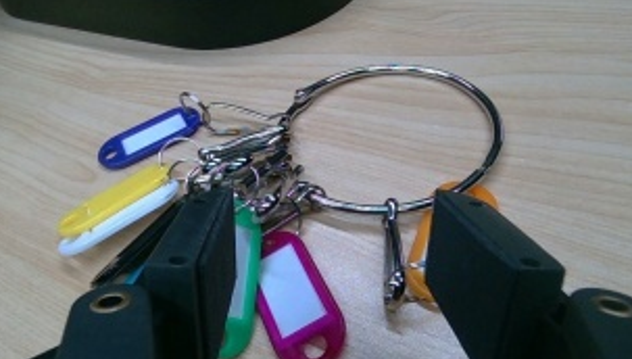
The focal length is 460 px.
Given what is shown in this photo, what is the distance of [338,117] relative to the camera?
19.3 centimetres

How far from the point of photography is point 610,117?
0.174 metres

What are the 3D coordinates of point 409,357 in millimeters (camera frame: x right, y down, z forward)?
(26, 49, 122)

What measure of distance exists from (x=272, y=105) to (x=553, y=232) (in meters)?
0.123

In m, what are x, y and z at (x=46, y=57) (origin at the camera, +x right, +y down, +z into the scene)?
(-0.160, -0.073, 0.266)

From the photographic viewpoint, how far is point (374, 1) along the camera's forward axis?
0.258 m

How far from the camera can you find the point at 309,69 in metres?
0.221

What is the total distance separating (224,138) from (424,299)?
0.107m

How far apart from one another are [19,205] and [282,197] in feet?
0.381

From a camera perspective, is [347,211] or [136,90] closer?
[347,211]

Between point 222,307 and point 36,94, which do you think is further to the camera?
point 36,94

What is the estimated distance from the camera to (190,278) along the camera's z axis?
0.069 m

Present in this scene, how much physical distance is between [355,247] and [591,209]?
2.99 inches

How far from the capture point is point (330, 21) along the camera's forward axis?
248mm

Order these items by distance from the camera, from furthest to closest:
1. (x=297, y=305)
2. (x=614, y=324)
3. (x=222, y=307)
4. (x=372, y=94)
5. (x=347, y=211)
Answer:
1. (x=372, y=94)
2. (x=347, y=211)
3. (x=297, y=305)
4. (x=222, y=307)
5. (x=614, y=324)

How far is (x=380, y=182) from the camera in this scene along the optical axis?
166mm

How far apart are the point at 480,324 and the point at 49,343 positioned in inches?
5.16

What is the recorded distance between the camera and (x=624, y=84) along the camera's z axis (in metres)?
0.186

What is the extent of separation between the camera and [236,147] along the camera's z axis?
0.176m

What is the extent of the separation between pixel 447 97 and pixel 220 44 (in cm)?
12.2

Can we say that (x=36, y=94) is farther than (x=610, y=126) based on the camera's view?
Yes

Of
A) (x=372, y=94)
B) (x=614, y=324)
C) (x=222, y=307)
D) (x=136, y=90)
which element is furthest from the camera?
(x=136, y=90)

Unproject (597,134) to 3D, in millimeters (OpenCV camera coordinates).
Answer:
(102, -16, 169)
